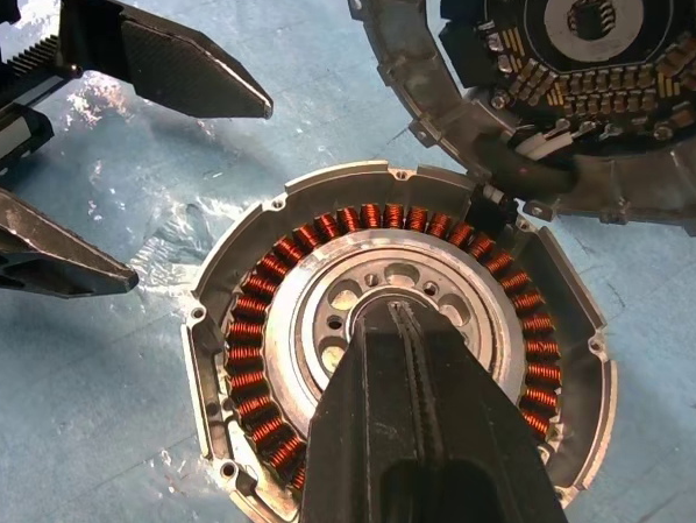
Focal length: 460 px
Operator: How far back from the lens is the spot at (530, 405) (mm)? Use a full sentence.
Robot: From the lens, the spot at (530, 405) is about 103 mm away.
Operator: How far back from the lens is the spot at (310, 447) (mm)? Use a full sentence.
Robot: From the lens, the spot at (310, 447) is about 63 mm away.
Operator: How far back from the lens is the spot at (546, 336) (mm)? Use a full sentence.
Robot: From the lens, the spot at (546, 336) is about 110 mm away.
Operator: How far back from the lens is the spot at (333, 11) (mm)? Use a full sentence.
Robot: From the lens, the spot at (333, 11) is about 224 mm away.
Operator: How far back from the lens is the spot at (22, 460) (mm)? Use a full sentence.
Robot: From the lens, the spot at (22, 460) is about 113 mm away.
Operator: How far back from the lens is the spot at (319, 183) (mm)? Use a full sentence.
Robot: From the lens, the spot at (319, 183) is about 123 mm away.
